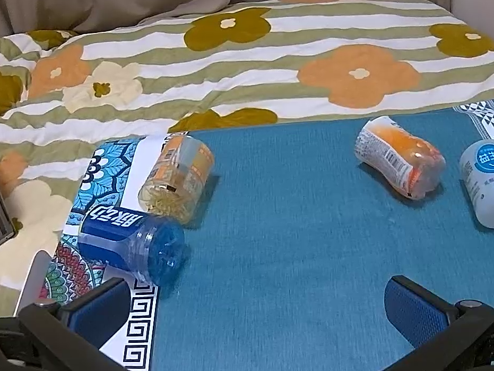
### Tell me which of the teal cloth at (291, 225) and the flowered striped quilt at (212, 60) sits nearer to the lens. Answer in a sentence.
Comparing how far the teal cloth at (291, 225) and the flowered striped quilt at (212, 60) are from the camera, the nearer is the teal cloth.

### Teleop here, how wide is the orange cup at (400, 165) so I can set the jaws? Answer in a sentence.
The breadth of the orange cup at (400, 165) is about 5.4 cm.

### How far off is the orange cup at (400, 165) from whoever took this picture? Answer in a sentence.
The estimated depth of the orange cup at (400, 165) from the camera is 37.1 cm.

